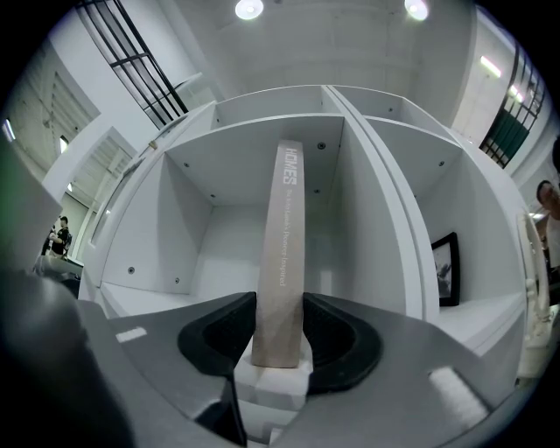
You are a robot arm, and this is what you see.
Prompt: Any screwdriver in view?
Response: No.

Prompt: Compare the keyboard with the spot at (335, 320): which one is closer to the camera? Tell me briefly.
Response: I can't answer that: there isn't a keyboard in the photo.

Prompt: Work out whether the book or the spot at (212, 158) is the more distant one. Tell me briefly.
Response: It would be the spot at (212, 158).

